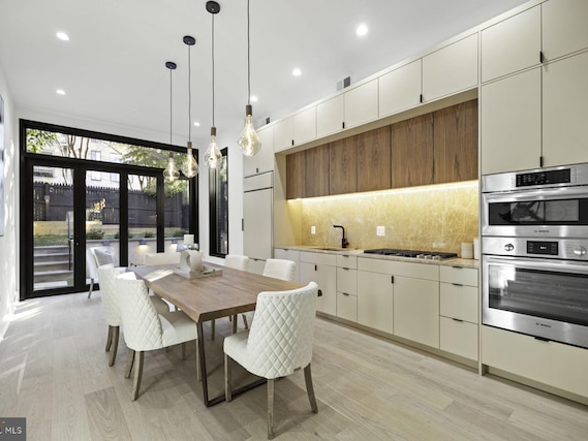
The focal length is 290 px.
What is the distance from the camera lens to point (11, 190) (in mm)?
4158

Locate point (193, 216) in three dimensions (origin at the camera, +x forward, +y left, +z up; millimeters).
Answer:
(6634, 2305, 94)

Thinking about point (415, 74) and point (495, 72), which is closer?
point (495, 72)

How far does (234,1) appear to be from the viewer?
8.22 ft

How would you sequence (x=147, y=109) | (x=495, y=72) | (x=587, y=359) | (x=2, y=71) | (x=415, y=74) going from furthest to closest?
(x=147, y=109), (x=2, y=71), (x=415, y=74), (x=495, y=72), (x=587, y=359)

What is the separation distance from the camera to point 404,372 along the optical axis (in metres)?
2.50

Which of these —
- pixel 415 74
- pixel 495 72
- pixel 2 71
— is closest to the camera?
pixel 495 72

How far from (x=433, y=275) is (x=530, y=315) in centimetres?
73

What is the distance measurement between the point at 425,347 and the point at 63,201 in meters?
5.97

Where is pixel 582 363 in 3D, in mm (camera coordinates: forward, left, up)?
(2020, -1927, -955)

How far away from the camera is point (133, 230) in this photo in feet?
19.0

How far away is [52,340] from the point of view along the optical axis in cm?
311

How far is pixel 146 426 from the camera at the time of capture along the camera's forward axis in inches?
70.3

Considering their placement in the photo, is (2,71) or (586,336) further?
(2,71)

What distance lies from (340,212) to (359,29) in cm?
223

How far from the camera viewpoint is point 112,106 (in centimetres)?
462

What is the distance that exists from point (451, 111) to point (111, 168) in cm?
568

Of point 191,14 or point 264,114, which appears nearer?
point 191,14

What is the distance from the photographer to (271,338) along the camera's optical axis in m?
1.68

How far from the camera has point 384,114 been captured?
3137 millimetres

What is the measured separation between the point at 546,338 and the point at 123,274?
3545mm

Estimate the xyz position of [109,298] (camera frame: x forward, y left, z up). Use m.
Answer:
(2.48, 1.60, -0.68)

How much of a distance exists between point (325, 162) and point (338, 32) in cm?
161
